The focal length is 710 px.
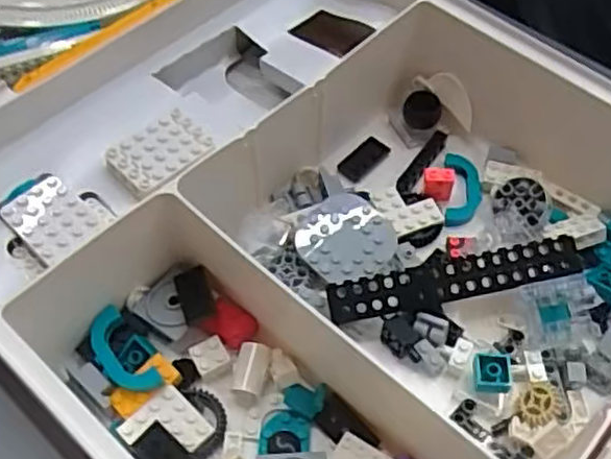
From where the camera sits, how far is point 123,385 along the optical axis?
1.074 ft

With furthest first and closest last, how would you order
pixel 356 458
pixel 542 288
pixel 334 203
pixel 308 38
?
1. pixel 308 38
2. pixel 334 203
3. pixel 542 288
4. pixel 356 458

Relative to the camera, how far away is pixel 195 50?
42.2 cm

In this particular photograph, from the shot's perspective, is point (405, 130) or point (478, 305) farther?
point (405, 130)

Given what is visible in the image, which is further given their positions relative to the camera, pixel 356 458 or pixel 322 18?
pixel 322 18

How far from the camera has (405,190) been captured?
0.408 metres

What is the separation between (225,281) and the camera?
369 mm

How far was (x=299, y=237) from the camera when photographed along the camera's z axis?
0.381 meters

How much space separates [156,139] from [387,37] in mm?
150

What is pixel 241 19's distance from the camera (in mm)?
435

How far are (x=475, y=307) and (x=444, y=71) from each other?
0.147 metres

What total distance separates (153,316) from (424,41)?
0.217 m

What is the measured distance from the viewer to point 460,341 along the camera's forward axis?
0.348 metres

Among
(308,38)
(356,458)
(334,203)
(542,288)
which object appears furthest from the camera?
(308,38)

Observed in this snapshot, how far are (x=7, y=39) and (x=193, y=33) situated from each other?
15.3 centimetres

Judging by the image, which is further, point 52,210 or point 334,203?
point 334,203

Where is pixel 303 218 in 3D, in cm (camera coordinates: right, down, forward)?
(-0.1, -0.6, 39.1)

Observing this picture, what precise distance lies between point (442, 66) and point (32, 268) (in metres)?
0.253

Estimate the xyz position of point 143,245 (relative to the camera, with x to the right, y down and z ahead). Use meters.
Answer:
(-0.080, 0.008, 0.354)

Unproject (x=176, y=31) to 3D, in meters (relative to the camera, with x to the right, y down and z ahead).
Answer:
(-0.075, -0.115, 0.421)

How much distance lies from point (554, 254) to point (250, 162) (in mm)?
160

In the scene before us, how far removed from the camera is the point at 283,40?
0.432 metres

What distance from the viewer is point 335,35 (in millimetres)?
436
